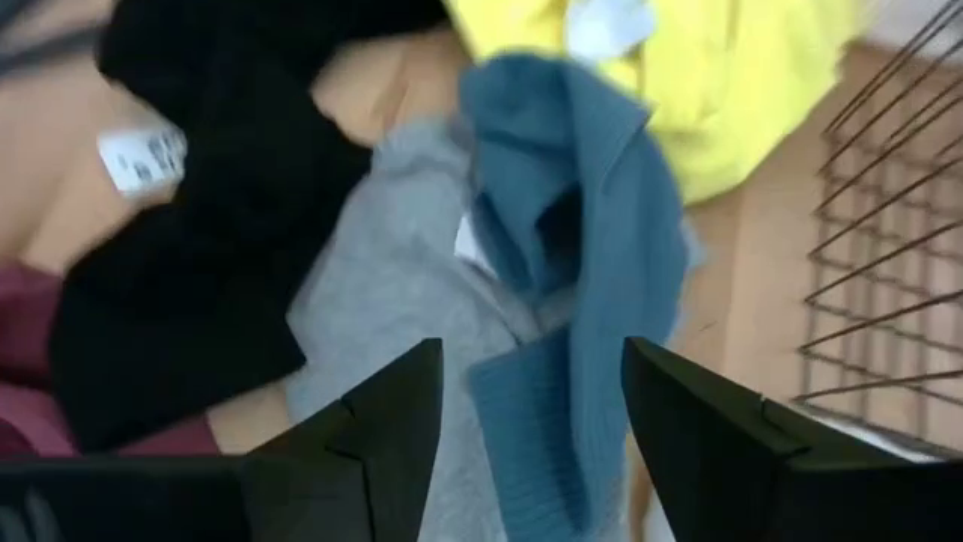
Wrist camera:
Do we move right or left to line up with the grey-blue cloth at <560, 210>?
Right
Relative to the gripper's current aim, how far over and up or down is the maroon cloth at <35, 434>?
15.5 centimetres left and 4.7 centimetres down
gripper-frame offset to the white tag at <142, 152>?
17.8 centimetres left, 2.9 centimetres up and 14.6 centimetres forward
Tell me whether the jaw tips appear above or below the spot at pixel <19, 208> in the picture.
Below
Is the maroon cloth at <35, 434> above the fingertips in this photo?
No
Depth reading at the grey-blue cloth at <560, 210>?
~19.7 centimetres
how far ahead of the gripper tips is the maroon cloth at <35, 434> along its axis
~3.2 centimetres
